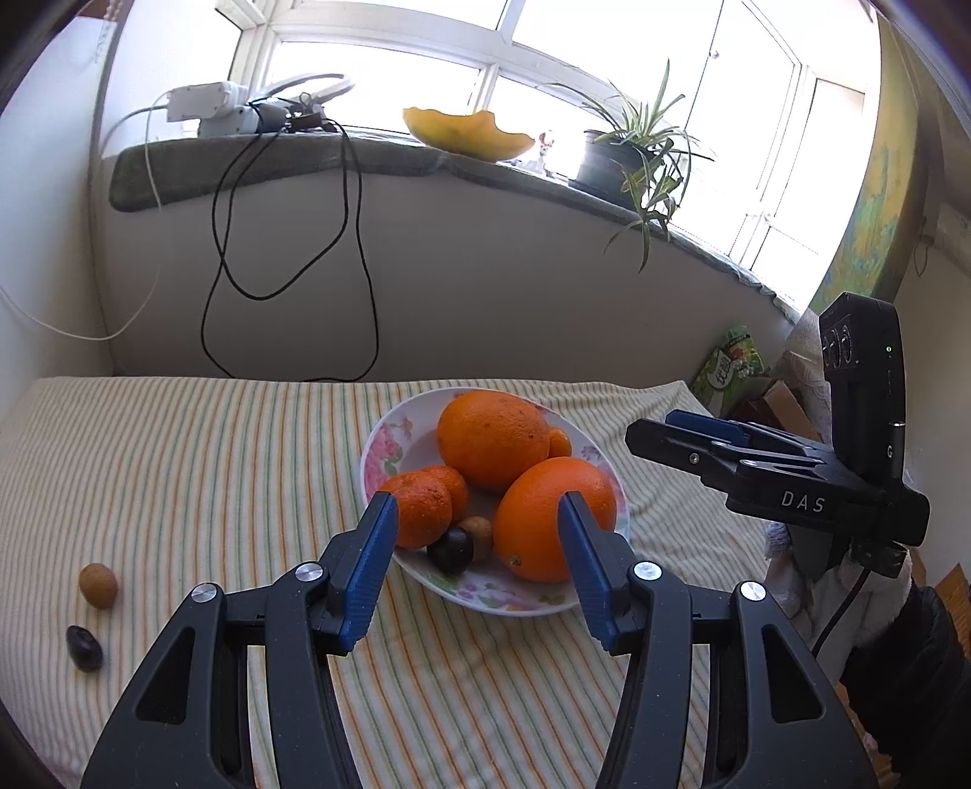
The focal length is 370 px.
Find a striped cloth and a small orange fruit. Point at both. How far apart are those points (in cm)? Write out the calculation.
Striped cloth: pixel (180, 483), depth ≈ 18.0 cm
Small orange fruit: pixel (423, 497), depth ≈ 16.5 cm
Difference in the image plane ≈ 16.6 cm
Depth difference = 18.0 − 16.5 = 1.5 cm
Straight-line distance = √(difference in the image plane² + depth difference²) = √(16.6² + 1.5²) = 16.7 cm
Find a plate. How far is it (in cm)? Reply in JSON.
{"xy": [399, 445], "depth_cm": 23.7}
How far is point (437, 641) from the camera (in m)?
0.167
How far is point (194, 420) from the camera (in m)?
0.218
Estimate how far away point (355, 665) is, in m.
0.145
